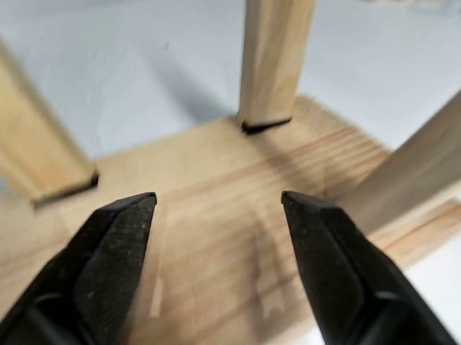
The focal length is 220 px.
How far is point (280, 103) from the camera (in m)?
0.18
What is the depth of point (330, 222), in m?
0.07
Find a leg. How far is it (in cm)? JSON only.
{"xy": [277, 24], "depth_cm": 13.6}
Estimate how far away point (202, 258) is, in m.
0.11
